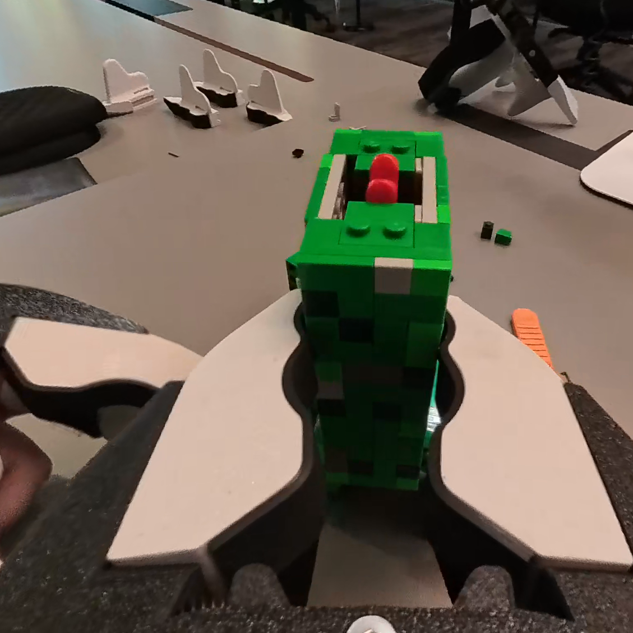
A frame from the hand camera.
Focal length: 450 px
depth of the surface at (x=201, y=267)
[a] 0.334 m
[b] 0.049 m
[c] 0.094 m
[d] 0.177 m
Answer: a
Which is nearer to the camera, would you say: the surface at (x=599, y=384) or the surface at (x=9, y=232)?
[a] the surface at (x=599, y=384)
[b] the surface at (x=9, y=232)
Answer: a
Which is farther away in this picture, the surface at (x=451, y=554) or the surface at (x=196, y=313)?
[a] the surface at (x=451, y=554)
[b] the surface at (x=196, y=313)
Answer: b
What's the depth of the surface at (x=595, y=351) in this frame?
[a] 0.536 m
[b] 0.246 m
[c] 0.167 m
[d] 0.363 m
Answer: b
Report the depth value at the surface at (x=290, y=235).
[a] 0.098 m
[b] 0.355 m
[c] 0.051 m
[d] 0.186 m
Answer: b
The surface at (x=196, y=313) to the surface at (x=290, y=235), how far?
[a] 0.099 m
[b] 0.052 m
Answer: a
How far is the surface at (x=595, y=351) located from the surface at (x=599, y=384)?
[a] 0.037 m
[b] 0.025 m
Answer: b
